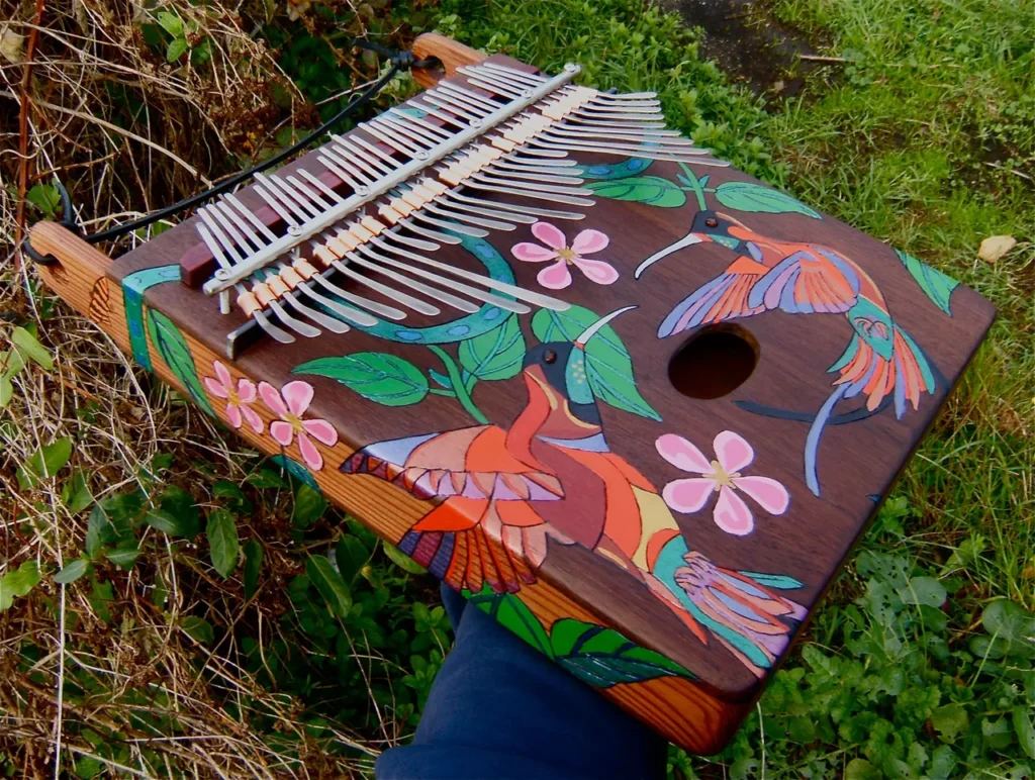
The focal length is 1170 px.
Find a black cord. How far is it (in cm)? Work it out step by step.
Location: (246, 174)
Edge pixels: (34, 261), (435, 59)
Apparent size = √((435 − 34)² + (261 − 59)²) = 449 px
Physical size ≈ 22.7 cm
Depth = focal length × physical size ÷ apparent size = 1170 × 22.7 ÷ 449 = 59.2 cm
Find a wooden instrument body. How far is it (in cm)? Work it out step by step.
Location: (634, 421)
Edge pixels: (46, 276), (902, 465)
Apparent size = √((902 − 46)² + (465 − 276)²) = 877 px
Physical size ≈ 36.8 cm
Depth = focal length × physical size ÷ apparent size = 1170 × 36.8 ÷ 877 = 49.1 cm
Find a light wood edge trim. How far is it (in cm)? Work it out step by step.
Location: (378, 496)
Edge pixels: (31, 238), (720, 745)
Apparent size = √((720 − 31)² + (745 − 238)²) = 855 px
Physical size ≈ 35.7 cm
Depth = focal length × physical size ÷ apparent size = 1170 × 35.7 ÷ 855 = 48.9 cm
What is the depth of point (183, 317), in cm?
50.5
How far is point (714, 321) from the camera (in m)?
0.528
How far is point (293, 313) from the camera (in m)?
0.507
